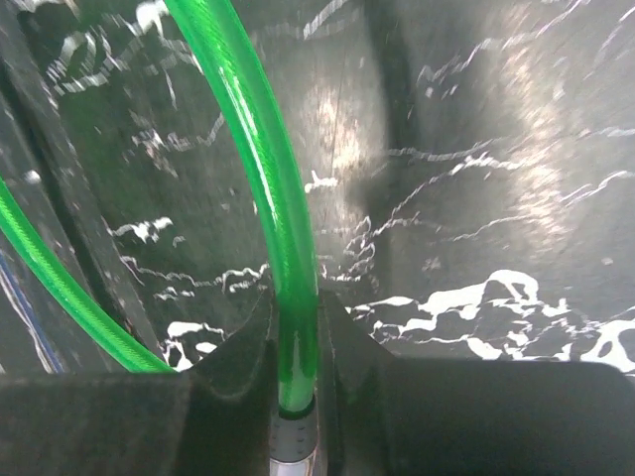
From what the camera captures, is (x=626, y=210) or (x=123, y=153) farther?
(x=123, y=153)

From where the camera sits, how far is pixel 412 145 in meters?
0.181

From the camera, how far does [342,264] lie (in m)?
0.211

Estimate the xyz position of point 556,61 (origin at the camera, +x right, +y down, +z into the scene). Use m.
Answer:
(0.086, -0.064, 0.157)

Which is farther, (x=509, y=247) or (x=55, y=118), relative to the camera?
(x=55, y=118)

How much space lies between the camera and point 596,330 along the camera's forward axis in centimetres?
18.9

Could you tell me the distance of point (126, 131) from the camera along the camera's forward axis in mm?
217

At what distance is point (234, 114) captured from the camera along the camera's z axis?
0.097m

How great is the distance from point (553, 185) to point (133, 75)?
0.193m

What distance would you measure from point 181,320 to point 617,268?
22.2 cm

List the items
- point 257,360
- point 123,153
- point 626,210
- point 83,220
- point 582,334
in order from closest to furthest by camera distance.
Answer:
point 257,360
point 626,210
point 582,334
point 123,153
point 83,220

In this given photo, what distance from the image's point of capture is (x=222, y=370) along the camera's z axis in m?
0.086

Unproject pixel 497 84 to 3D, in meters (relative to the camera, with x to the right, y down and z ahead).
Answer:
(0.068, -0.058, 0.165)

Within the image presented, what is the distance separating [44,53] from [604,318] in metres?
0.293

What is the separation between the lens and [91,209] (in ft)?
0.804

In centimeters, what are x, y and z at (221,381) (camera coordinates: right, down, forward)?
(-1.8, 2.7, 8.1)

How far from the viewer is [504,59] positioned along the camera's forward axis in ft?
0.528

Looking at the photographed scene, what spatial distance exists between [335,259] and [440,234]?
5.1 cm

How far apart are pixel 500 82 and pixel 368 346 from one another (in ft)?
0.400

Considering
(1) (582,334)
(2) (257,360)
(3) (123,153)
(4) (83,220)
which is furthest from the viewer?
(4) (83,220)

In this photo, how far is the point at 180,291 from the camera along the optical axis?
247 mm

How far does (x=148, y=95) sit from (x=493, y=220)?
0.169 meters
